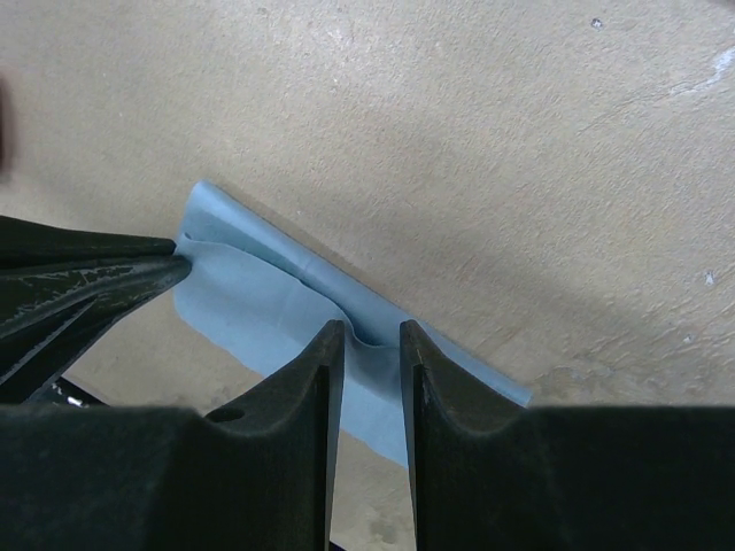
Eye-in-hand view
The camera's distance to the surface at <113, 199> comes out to 0.184 m.
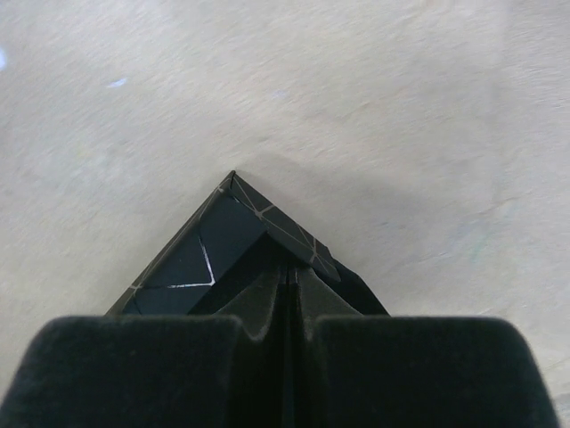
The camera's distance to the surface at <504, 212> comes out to 0.156 m.
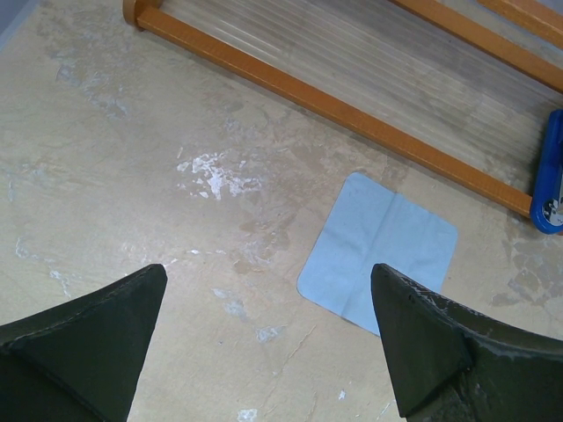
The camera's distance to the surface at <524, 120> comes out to 0.399 m.
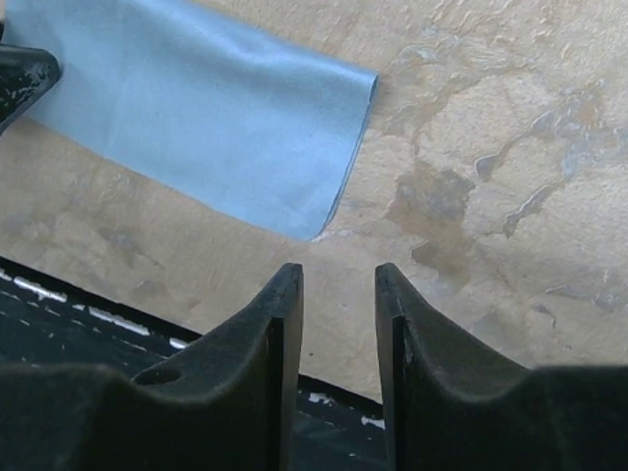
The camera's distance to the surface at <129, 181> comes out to 0.211 m.
